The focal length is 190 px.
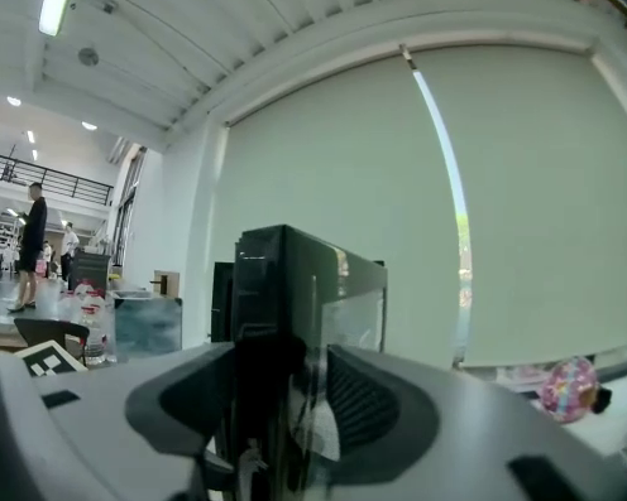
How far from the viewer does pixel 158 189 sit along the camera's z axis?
181.6 cm

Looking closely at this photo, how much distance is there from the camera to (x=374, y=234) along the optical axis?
0.963 meters

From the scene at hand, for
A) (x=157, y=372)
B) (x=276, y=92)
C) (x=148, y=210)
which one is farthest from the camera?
(x=148, y=210)

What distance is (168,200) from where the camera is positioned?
1629mm

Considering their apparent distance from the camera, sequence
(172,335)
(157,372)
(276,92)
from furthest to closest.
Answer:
(276,92) → (172,335) → (157,372)

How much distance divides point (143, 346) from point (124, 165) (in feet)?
18.691

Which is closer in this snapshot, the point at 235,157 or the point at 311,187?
the point at 311,187

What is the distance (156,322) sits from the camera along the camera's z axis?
1.034 m

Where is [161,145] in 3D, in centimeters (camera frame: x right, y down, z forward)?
(-196.8, -142.1, 184.3)

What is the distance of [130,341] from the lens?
84.8 centimetres

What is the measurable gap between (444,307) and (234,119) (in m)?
2.268

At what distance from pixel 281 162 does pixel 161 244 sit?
146.5 centimetres

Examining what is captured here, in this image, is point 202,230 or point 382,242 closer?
point 382,242

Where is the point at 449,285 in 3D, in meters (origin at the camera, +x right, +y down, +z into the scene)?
(0.617, 0.157, 0.787)

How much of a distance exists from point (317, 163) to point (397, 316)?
977 millimetres

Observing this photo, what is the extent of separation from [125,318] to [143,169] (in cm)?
289.9

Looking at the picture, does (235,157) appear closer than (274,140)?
No

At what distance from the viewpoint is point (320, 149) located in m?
1.158

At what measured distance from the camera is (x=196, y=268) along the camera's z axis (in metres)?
1.390

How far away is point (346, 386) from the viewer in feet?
0.256

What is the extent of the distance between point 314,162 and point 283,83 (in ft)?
2.909

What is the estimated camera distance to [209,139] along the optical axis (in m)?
1.505

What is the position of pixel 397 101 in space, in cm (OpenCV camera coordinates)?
(54.1, -89.5, 96.6)
